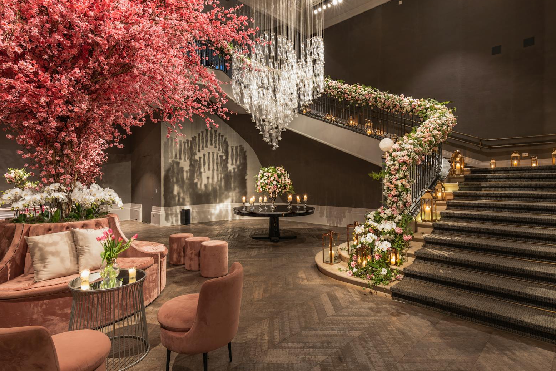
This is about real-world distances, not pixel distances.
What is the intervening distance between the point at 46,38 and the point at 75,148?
4.04 feet

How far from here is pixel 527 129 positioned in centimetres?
758

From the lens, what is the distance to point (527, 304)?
3244 mm

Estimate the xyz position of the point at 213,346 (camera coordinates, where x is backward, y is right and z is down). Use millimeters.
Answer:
(-2161, -459, 1128)

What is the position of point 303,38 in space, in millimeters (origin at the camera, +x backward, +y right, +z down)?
(-7808, 663, -3808)

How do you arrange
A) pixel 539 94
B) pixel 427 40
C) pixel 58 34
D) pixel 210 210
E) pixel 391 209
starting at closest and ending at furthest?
pixel 58 34 → pixel 391 209 → pixel 539 94 → pixel 427 40 → pixel 210 210

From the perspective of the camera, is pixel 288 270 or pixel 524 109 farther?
pixel 524 109

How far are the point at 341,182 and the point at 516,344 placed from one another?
269 inches

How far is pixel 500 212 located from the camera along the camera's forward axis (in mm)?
4811

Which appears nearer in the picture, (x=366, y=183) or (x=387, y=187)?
(x=387, y=187)

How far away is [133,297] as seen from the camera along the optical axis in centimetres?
257

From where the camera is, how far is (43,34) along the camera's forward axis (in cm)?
222

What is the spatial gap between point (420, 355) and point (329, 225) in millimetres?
7054

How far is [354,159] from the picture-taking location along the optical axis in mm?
9100

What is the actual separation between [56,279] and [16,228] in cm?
72

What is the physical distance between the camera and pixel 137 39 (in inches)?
90.2

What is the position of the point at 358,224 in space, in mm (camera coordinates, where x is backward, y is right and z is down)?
(-4831, 1269, 617)

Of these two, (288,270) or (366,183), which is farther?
(366,183)

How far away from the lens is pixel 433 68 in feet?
29.2

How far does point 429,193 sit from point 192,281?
4143 millimetres

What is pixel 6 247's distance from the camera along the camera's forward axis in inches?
122

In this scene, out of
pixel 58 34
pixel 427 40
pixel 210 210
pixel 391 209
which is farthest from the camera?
pixel 210 210

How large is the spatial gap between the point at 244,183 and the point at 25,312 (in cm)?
891
